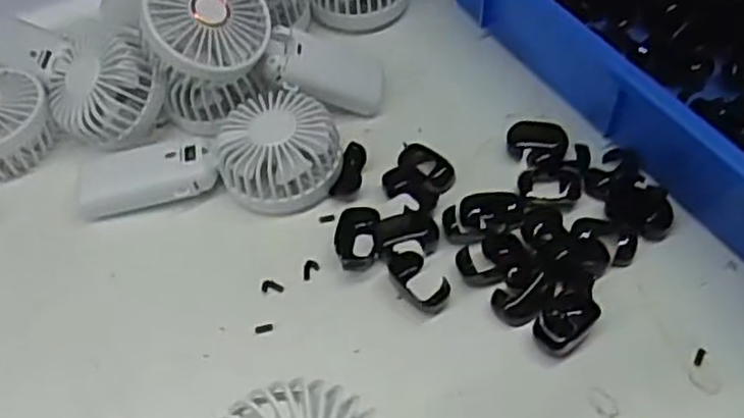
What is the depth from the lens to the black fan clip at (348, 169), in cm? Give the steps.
Edge pixels: (359, 143), (339, 197)
Physical span across the view ≈ 4.1 cm
Span in pixels = √((359 - 339)² + (197 - 143)²) = 58 px
Focal length ≈ 730 px
Distance = focal length × physical span / span in pixels = 730 × 4.1 / 58 = 51.6 cm
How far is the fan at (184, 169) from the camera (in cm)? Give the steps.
Edge pixels: (83, 164), (342, 154)
Physical span across the view ≈ 18.3 cm
Span in pixels = √((342 - 83)² + (164 - 154)²) = 259 px
Distance = focal length × physical span / span in pixels = 730 × 18.3 / 259 = 51.6 cm
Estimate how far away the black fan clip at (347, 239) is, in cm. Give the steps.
Edge pixels: (357, 207), (357, 270)
Physical span across the view ≈ 4.2 cm
Span in pixels = 270 - 207 = 63 px
Distance = focal length × physical span / span in pixels = 730 × 4.2 / 63 = 48.7 cm
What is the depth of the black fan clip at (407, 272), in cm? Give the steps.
Edge pixels: (389, 254), (446, 305)
Physical span across the view ≈ 4.9 cm
Span in pixels = √((446 - 389)² + (305 - 254)²) = 76 px
Distance = focal length × physical span / span in pixels = 730 × 4.9 / 76 = 47.1 cm
